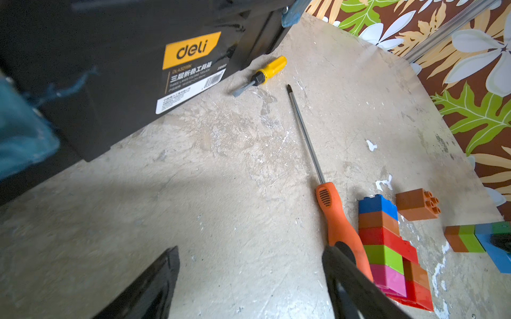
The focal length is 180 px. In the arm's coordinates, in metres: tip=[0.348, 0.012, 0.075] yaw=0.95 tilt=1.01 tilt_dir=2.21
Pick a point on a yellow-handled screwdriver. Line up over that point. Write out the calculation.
Yellow-handled screwdriver: pixel (265, 73)
Where the gripper would land: (219, 256)
Gap right in the image ≈ 0.039 m
Gap up in the image ≈ 0.201 m
Image right, in the arm's axes = (cos(yaw), sin(yaw)) = (cos(0.95), sin(0.95)) = (0.582, 0.813)
Image up, in the arm's axes = (-sin(yaw), cos(yaw)) = (-0.813, 0.582)
Move = gap right × image right + gap up × image up = 0.039 × (0.582, 0.813) + 0.201 × (-0.813, 0.582) = (-0.141, 0.149) m
Goal = tip + move = (0.348, 0.012) + (-0.141, 0.149) = (0.207, 0.161) m
Distance to move = √((-0.141)² + 0.149²) = 0.205 m
Lined up already (within 0.02 m)? 0.205 ≥ 0.02, so no
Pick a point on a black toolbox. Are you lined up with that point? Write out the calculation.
Black toolbox: pixel (94, 47)
Where the gripper would land: (219, 256)
Gap right in the image ≈ -0.080 m
Gap up in the image ≈ 0.063 m
Image right, in the arm's axes = (cos(yaw), sin(yaw)) = (cos(0.95), sin(0.95)) = (0.582, 0.813)
Image up, in the arm's axes = (-sin(yaw), cos(yaw)) = (-0.813, 0.582)
Move = gap right × image right + gap up × image up = -0.080 × (0.582, 0.813) + 0.063 × (-0.813, 0.582) = (-0.098, -0.028) m
Goal = tip + move = (0.348, 0.012) + (-0.098, -0.028) = (0.250, -0.016) m
Distance to move = √((-0.098)² + (-0.028)²) = 0.102 m
Lined up (within 0.02 m)? 0.102 ≥ 0.02, so no
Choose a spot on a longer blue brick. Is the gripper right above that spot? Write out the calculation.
Longer blue brick: pixel (371, 204)
Where the gripper would land: (219, 256)
Gap right in the image ≈ 0.196 m
Gap up in the image ≈ 0.056 m
Image right, in the arm's axes = (cos(yaw), sin(yaw)) = (cos(0.95), sin(0.95)) = (0.582, 0.813)
Image up, in the arm's axes = (-sin(yaw), cos(yaw)) = (-0.813, 0.582)
Move = gap right × image right + gap up × image up = 0.196 × (0.582, 0.813) + 0.056 × (-0.813, 0.582) = (0.069, 0.192) m
Goal = tip + move = (0.348, 0.012) + (0.069, 0.192) = (0.417, 0.204) m
Distance to move = √(0.069² + 0.192²) = 0.204 m
Lined up (within 0.02 m)? 0.204 ≥ 0.02, so no
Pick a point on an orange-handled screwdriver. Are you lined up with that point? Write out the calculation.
Orange-handled screwdriver: pixel (341, 230)
Where the gripper would land: (219, 256)
Gap right in the image ≈ 0.125 m
Gap up in the image ≈ 0.022 m
Image right, in the arm's axes = (cos(yaw), sin(yaw)) = (cos(0.95), sin(0.95)) = (0.582, 0.813)
Image up, in the arm's axes = (-sin(yaw), cos(yaw)) = (-0.813, 0.582)
Move = gap right × image right + gap up × image up = 0.125 × (0.582, 0.813) + 0.022 × (-0.813, 0.582) = (0.055, 0.114) m
Goal = tip + move = (0.348, 0.012) + (0.055, 0.114) = (0.403, 0.126) m
Distance to move = √(0.055² + 0.114²) = 0.127 m
Lined up (within 0.02 m)? 0.127 ≥ 0.02, so no
